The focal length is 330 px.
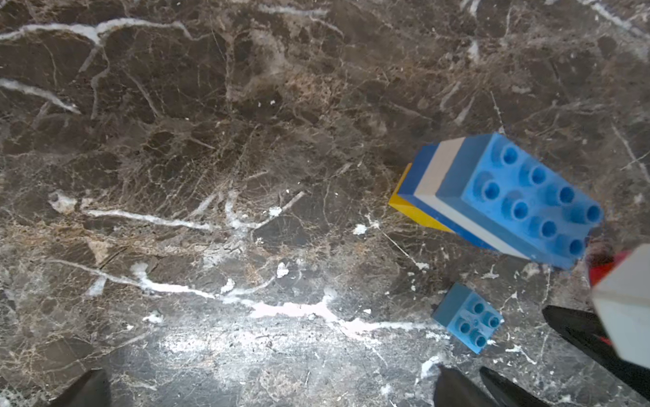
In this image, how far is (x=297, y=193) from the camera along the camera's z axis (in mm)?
229

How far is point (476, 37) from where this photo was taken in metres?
0.26

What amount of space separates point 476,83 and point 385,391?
8.93 inches

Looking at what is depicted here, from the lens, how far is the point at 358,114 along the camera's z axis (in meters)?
0.24

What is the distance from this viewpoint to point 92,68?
0.18 m

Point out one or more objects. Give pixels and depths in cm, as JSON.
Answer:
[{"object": "partly built carrot", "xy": [514, 200], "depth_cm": 15.5}]

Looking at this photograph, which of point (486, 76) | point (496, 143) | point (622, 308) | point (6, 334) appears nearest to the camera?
point (622, 308)

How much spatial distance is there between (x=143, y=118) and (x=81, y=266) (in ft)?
0.33

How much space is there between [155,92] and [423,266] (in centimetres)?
22.4

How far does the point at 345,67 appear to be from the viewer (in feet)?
0.77

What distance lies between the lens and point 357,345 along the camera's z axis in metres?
0.25

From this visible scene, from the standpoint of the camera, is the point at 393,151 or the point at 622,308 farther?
the point at 393,151

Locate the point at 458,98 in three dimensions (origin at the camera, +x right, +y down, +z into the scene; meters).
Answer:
(0.095, -0.072, 0.261)

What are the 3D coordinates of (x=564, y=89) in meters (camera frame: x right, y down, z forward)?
(0.180, -0.082, 0.287)

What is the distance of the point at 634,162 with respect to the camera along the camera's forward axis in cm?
31.1

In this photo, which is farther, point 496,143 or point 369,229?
point 369,229

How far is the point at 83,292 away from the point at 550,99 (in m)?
0.36

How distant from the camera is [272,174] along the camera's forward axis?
22.3 centimetres
